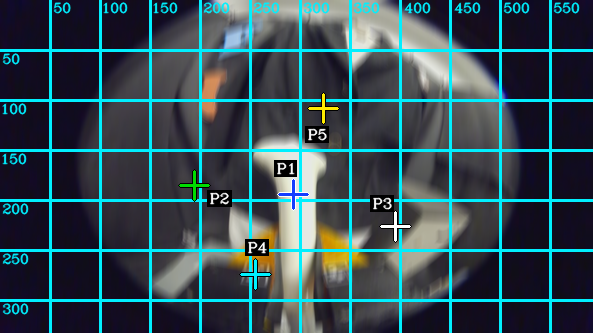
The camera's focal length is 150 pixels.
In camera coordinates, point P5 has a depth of nine inches.
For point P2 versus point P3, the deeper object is point P2.
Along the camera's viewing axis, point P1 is five inches out.
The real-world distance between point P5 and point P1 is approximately seven inches.
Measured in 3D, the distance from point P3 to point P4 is fourteen inches.
